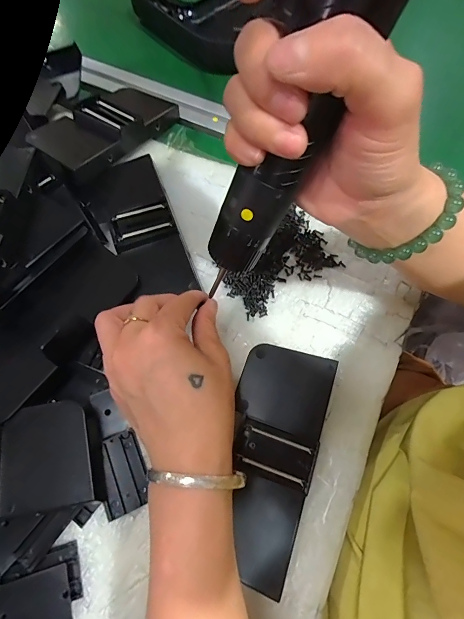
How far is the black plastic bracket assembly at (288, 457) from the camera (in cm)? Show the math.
Edge pixels: (298, 351), (244, 585)
Physical size ≈ 18.3 cm
Apparent size = sqrt((298 - 244)^2 + (585 - 351)^2) = 240 px
Focal length ≈ 350 px
Depth = focal length * physical size / apparent size = 350 * 18.3 / 240 = 26.7 cm
